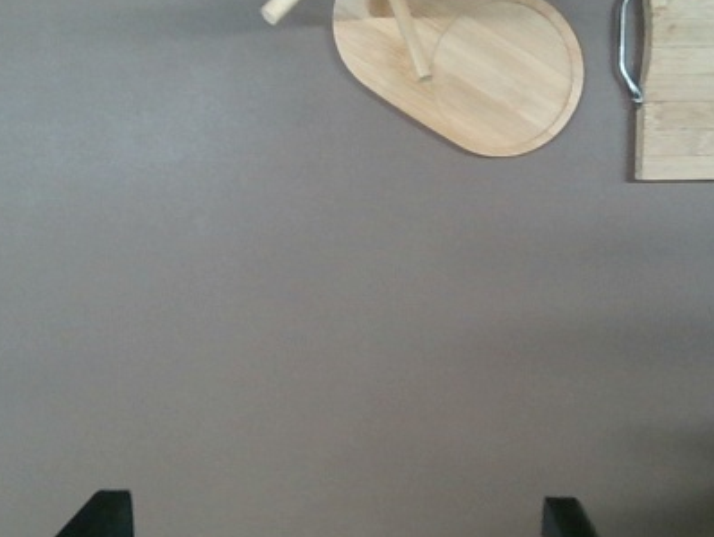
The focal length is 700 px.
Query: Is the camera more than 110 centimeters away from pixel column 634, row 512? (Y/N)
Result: N
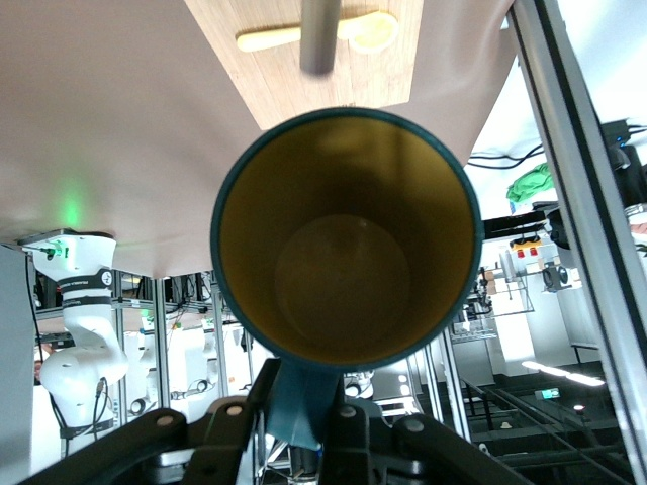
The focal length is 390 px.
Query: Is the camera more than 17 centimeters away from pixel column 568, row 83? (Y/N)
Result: Y
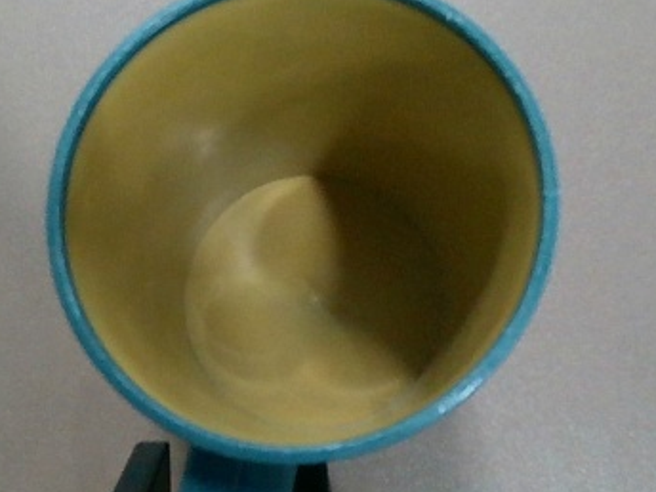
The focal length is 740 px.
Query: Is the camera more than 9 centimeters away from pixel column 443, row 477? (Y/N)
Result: Y
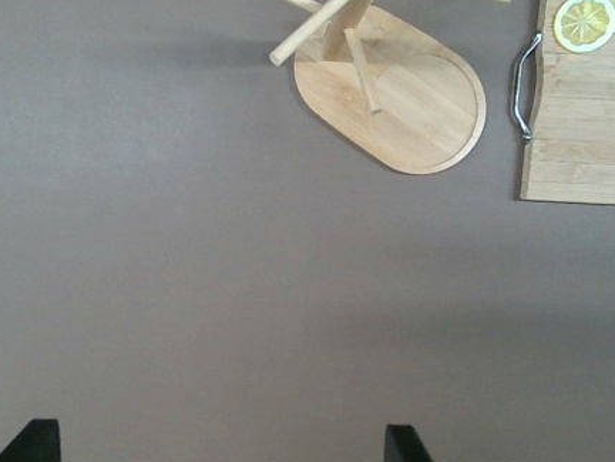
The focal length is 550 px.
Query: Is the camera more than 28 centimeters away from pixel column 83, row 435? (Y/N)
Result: Y
